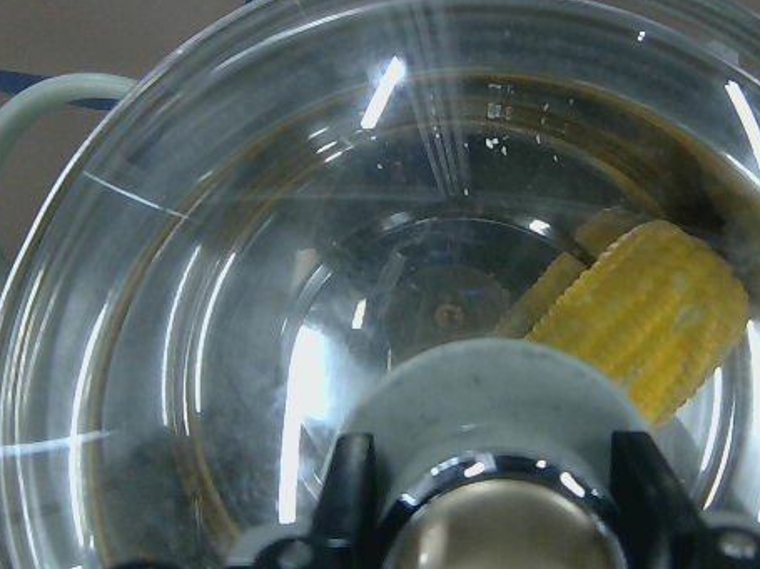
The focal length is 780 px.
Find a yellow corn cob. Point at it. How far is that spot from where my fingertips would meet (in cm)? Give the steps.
Where the fingertips would meet: at (491, 474), depth ~ 16.0 cm
Yellow corn cob: at (655, 316), depth ~ 23.6 cm
Forward = object depth - fingertip depth = 23.6 - 16.0 = 7.6 cm
Right of the fingertips ~ 5.5 cm
Down from the fingertips ~ -2.1 cm
Straight-line distance = sqrt(forward**2 + right**2 + down**2) = sqrt(7.6**2 + 5.5**2 + (-2.1)**2) = 9.6 cm
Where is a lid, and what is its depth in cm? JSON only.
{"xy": [281, 262], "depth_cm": 26.3}
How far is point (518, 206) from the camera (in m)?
0.286
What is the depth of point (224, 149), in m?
0.194
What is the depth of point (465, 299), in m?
0.294
